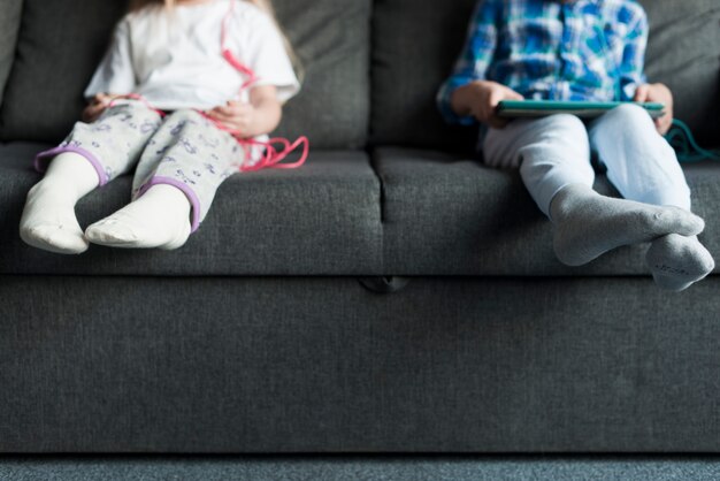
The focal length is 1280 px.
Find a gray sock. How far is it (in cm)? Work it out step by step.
Pixel: (610, 223)
Edges: (554, 224), (703, 221)
Size in the image = sqrt((703 - 554)^2 + (224 - 221)^2) = 149 px
Real size ≈ 17.2 cm
Depth = focal length * real size / size in the image = 1280 * 17.2 / 149 = 147.8 cm
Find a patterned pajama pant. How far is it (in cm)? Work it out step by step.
Pixel: (155, 151)
Edges: (40, 153), (240, 165)
Size in the image = sqrt((240 - 40)^2 + (165 - 153)^2) = 200 px
Real size ≈ 26.6 cm
Depth = focal length * real size / size in the image = 1280 * 26.6 / 200 = 170.2 cm
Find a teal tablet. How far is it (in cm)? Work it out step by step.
Pixel: (567, 108)
Edges: (497, 108), (664, 108)
Size in the image = 664 - 497 = 167 px
Real size ≈ 22.5 cm
Depth = focal length * real size / size in the image = 1280 * 22.5 / 167 = 172.5 cm
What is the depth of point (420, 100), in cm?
210.5
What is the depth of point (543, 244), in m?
1.626
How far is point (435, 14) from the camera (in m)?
2.122
